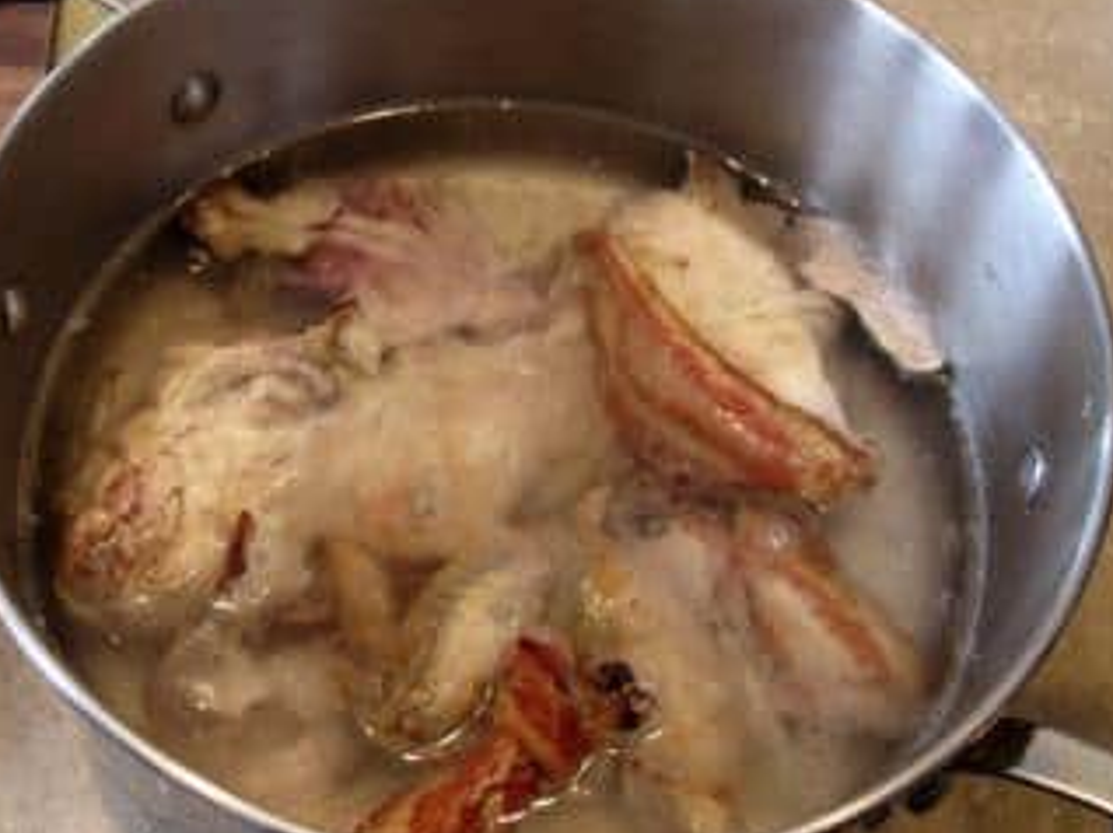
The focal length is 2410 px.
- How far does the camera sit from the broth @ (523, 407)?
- About 71.2 centimeters from the camera.
